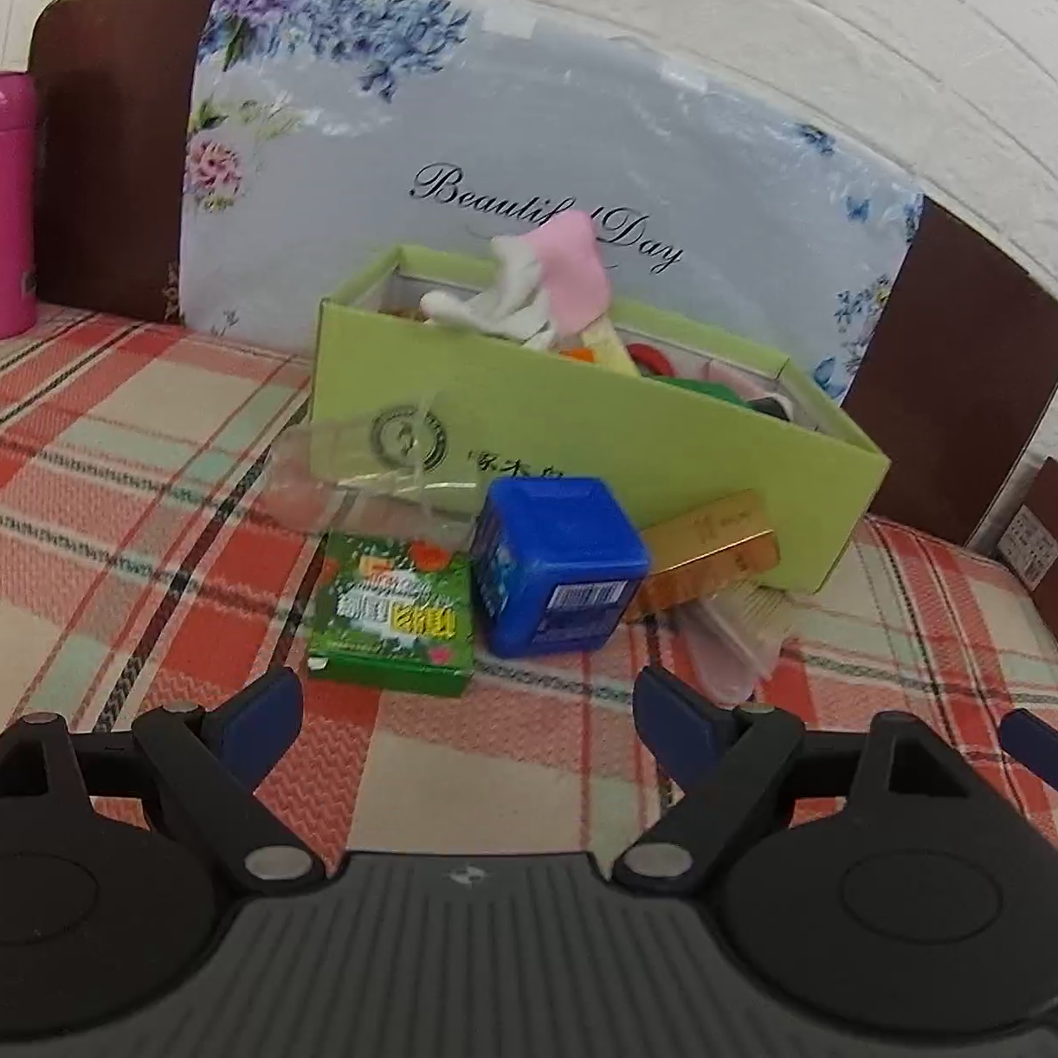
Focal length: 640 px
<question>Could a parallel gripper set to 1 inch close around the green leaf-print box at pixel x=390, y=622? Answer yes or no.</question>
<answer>No.</answer>
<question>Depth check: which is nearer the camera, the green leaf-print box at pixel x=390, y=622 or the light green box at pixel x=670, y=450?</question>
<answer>The green leaf-print box.</answer>
